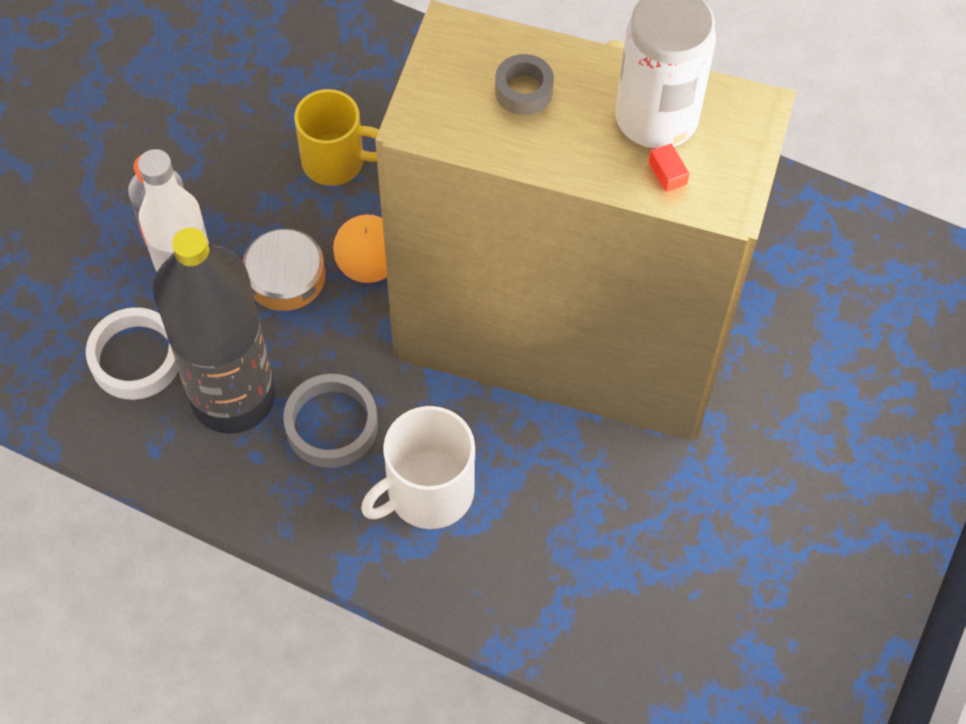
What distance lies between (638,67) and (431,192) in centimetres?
22.8

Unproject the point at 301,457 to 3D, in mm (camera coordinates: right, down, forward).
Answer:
(-184, 97, 1744)

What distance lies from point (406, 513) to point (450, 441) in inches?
3.32

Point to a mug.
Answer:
(328, 125)

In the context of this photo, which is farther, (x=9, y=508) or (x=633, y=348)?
(x=9, y=508)

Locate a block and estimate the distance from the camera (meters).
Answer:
[669,167], 1.408 meters

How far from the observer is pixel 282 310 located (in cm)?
181.7

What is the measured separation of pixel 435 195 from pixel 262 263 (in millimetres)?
378

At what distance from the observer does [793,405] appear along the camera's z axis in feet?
5.833

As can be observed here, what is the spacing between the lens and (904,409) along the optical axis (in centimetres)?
177.7

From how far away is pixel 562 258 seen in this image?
1.513m

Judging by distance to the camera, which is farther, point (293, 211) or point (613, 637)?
point (293, 211)

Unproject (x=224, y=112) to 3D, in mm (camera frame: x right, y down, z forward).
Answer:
(-289, -280, 1934)

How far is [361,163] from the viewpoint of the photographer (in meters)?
1.899

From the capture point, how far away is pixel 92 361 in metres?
1.767

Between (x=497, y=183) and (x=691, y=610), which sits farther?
(x=691, y=610)

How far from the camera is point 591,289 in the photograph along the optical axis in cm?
154.6

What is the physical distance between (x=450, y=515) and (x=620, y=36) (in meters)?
1.487

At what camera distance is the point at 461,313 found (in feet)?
5.452
